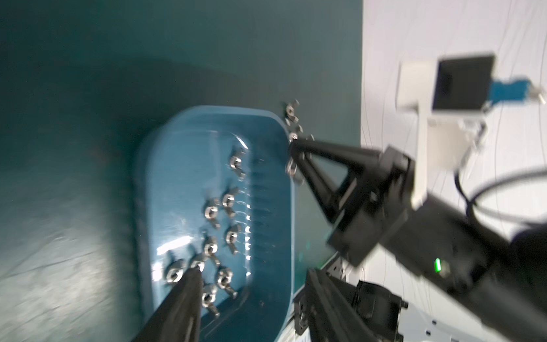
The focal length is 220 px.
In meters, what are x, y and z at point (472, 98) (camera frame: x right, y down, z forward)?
(0.118, -0.041, 0.140)

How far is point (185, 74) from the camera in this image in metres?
0.206

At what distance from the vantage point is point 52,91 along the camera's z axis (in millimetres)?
133

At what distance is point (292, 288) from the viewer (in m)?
0.275

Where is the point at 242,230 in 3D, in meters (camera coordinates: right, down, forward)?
(-0.040, 0.070, 0.284)

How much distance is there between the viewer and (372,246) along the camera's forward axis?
17.5 centimetres

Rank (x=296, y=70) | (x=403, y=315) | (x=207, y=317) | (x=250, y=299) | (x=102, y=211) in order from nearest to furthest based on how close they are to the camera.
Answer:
(x=102, y=211) < (x=207, y=317) < (x=250, y=299) < (x=296, y=70) < (x=403, y=315)

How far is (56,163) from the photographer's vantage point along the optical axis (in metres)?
0.139

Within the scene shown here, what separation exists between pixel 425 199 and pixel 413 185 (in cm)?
1.9

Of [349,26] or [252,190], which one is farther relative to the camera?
[349,26]

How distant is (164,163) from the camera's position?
0.195 meters

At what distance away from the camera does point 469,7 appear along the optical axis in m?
0.513

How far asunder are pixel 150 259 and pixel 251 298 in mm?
177

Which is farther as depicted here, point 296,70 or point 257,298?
point 296,70

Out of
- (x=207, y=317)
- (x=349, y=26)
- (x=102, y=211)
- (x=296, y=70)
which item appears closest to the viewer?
(x=102, y=211)

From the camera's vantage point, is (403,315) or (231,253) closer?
(231,253)

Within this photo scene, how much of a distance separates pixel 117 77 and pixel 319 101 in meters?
0.349

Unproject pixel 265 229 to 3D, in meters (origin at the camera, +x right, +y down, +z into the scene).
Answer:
(-0.012, 0.070, 0.287)

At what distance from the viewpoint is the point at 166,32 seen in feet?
0.615

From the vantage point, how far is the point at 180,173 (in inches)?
8.23

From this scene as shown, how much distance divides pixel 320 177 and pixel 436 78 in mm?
108

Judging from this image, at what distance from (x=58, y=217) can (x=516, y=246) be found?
312 millimetres

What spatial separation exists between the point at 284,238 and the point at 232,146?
4.78 inches
